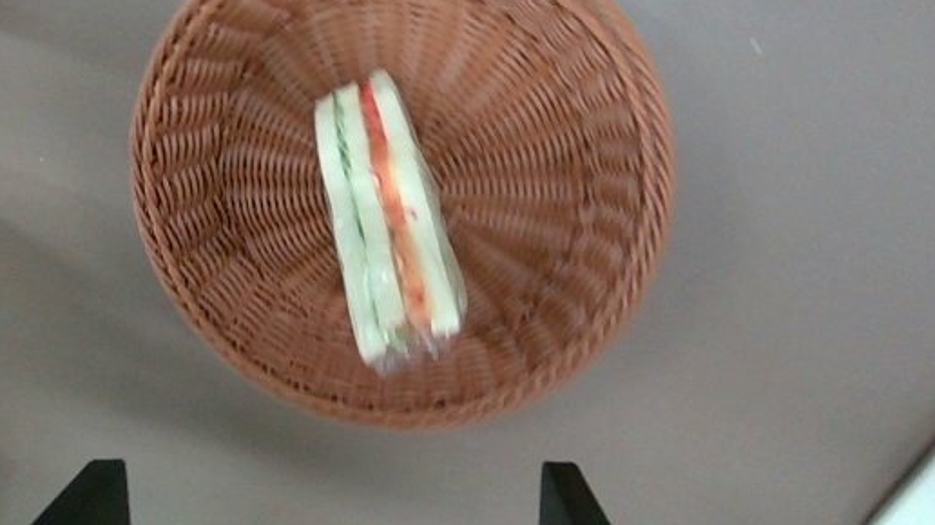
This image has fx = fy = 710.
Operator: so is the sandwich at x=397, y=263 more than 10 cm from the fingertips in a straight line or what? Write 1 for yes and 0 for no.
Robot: 1
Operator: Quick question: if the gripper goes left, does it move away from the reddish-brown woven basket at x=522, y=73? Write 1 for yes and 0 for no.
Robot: 1
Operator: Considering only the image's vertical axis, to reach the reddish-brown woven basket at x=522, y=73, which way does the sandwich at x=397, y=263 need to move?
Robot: up
